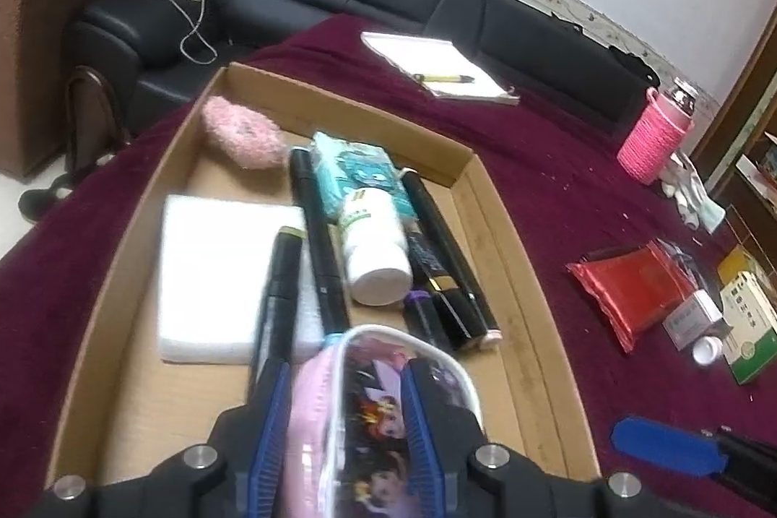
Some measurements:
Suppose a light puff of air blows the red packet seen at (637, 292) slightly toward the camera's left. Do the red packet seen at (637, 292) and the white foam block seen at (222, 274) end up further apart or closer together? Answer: Closer together.
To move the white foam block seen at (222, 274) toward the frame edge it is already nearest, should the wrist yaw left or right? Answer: Right.
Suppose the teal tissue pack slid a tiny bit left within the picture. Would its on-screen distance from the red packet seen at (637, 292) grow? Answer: Yes.
